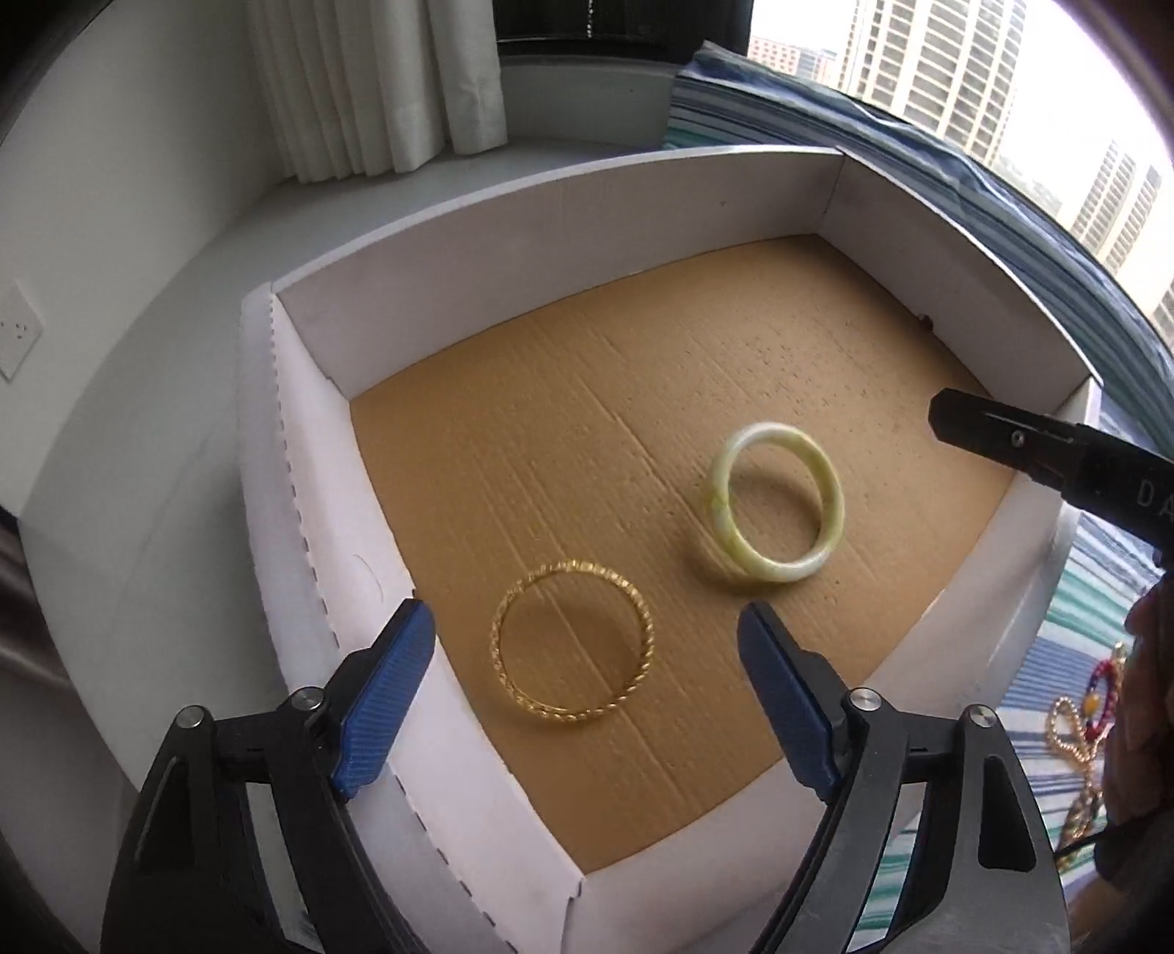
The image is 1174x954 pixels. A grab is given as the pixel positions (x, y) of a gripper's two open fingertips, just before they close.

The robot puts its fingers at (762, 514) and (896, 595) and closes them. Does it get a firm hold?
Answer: No

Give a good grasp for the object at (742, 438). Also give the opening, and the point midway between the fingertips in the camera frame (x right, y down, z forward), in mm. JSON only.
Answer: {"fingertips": [[710, 450], [838, 558]], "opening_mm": 90, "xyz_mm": [99, 9, 219]}

